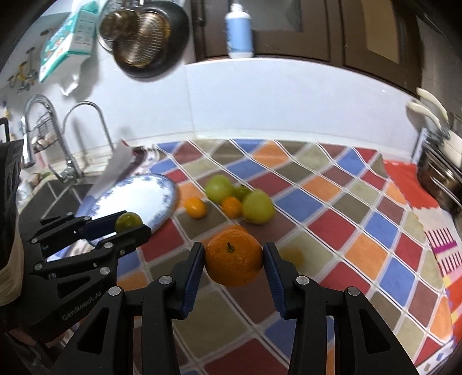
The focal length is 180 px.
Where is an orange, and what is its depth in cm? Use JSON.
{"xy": [196, 208], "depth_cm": 27.7}
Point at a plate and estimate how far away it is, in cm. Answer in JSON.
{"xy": [150, 196], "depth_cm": 33.9}
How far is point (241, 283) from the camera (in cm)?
10.7
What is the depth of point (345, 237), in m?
0.236
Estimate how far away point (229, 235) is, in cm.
11.1
